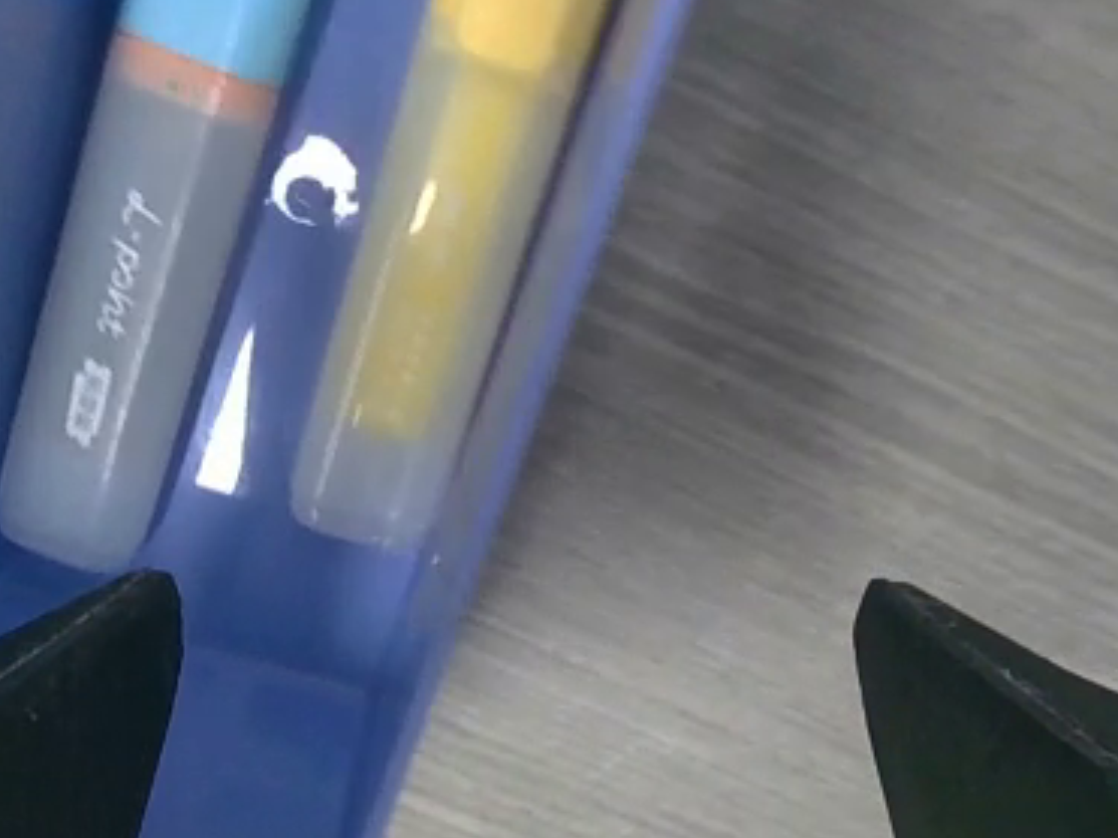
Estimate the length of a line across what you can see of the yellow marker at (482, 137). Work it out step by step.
Real span ≈ 2.2 cm
Edges: (399, 112), (552, 158)
Span in the image = √((552 − 399)² + (158 − 112)²) = 160 px
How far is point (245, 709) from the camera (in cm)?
18.5
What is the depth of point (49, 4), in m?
0.151
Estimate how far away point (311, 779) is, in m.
0.171
